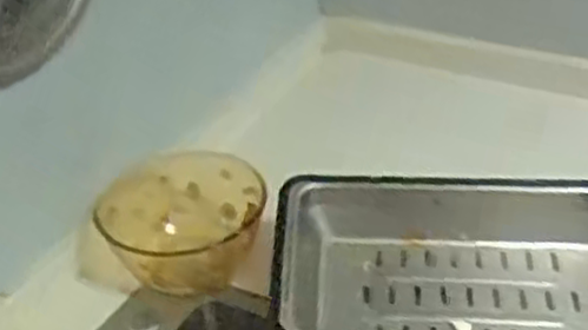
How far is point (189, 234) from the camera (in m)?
0.859
